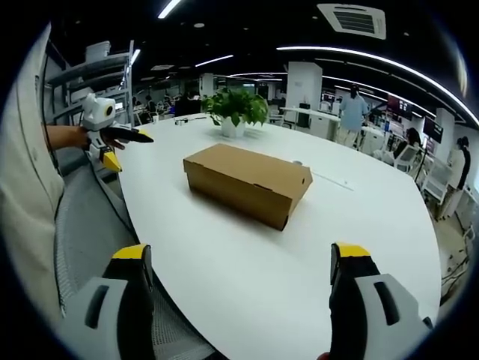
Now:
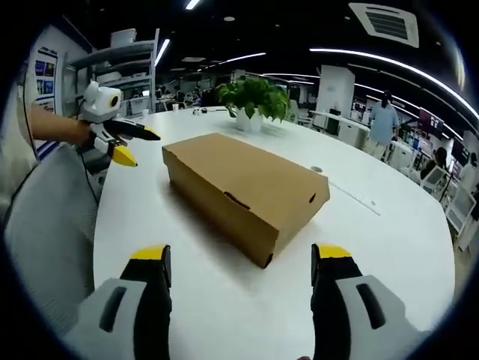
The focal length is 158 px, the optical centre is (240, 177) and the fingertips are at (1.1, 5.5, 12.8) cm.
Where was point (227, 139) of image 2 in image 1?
[228, 148]
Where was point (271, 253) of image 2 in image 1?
[287, 215]
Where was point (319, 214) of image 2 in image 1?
[307, 192]
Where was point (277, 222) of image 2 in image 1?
[289, 195]
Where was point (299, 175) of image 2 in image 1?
[289, 168]
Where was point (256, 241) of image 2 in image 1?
[274, 211]
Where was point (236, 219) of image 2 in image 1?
[260, 200]
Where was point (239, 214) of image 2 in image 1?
[264, 195]
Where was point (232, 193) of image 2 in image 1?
[258, 183]
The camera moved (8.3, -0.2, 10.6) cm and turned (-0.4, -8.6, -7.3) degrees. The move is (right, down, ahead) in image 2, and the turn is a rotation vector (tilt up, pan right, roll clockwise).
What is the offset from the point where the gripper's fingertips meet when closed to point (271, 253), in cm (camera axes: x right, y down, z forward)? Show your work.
In image 1: (287, 215)
Lens distortion: small
With the camera's turn undone = (287, 215) rotated by (0.4, 8.6, 7.3) degrees = (308, 223)
Disparity in x = 308 − 271 = 37 px
Pixels from centre = 308 − 240 = 68 px
Depth = (focal length × move right − pixels from centre × move ahead) ÷ disparity = (158 × 8.3 − 68 × 10.6) ÷ 37 = (1311.4 − 720.8) ÷ 37 = 590.6 ÷ 37 = 16.0 cm
Right of the camera ≈ 3.4 cm
Down from the camera ≈ 8.5 cm
Offset = (right, down, depth) − fingertips = (3.4, 8.5, 16.0) − (1.1, 5.5, 12.8) = (2.3, 3.0, 3.2) cm
Between the fingers? no
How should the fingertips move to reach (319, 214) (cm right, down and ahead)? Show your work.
In image 1: (307, 192)
Lens distortion: too large to triangulate
Depth ≈ 28.8 cm
Right of the camera ≈ 16.3 cm
Down from the camera ≈ 7.5 cm
Offset = (right, down, depth) − fingertips = (16.3, 7.5, 28.8) − (1.1, 5.5, 12.8) = (15.2, 2.0, 16.0) cm
Between the fingers? no
